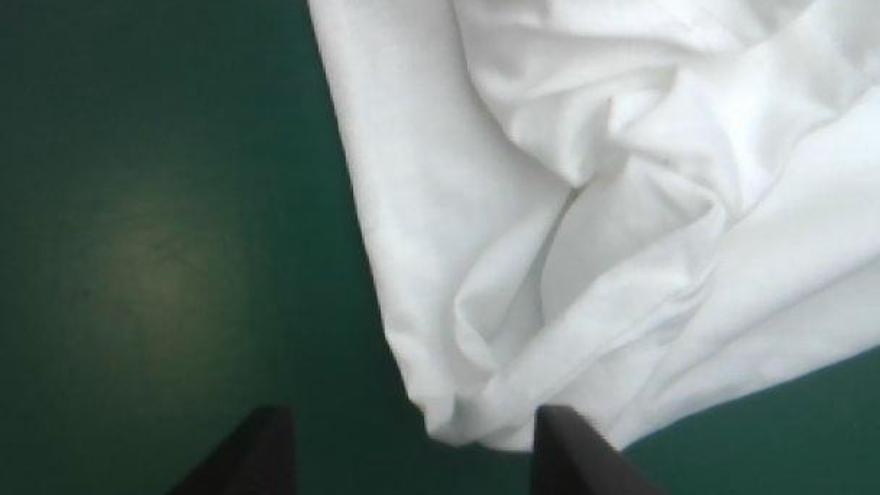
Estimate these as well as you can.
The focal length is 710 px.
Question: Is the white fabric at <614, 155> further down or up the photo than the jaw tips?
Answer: In the photo, the white fabric at <614, 155> appears further up.

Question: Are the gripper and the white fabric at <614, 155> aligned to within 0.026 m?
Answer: no

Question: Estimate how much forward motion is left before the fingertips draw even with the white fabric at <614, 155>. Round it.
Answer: 8 cm or so.

